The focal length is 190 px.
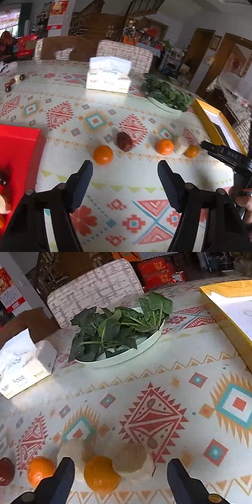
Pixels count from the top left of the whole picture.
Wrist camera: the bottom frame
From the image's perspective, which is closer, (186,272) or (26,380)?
(26,380)

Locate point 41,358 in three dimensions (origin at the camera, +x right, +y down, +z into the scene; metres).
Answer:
(-0.164, -0.043, 0.335)

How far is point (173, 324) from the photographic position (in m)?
0.305

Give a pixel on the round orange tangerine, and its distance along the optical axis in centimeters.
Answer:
(101, 478), 12.3 centimeters

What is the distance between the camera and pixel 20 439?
0.246 metres

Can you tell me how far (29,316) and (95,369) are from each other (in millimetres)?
689

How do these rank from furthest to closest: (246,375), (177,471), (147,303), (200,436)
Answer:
(147,303) > (246,375) > (200,436) > (177,471)

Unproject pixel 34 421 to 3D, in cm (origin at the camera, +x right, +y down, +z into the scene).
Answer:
(-14.8, 6.5, 26.5)

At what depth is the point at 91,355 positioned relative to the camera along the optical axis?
0.287 metres

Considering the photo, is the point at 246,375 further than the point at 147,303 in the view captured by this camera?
No

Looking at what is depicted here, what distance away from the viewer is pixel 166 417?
6.91 inches

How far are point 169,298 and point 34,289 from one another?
263.2 cm

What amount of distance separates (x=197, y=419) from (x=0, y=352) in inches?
16.00

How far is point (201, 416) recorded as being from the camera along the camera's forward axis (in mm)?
161

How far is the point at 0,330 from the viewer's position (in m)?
0.786

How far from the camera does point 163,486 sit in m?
0.127

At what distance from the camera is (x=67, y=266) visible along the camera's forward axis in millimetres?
3109

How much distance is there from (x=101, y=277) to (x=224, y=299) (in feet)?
1.850
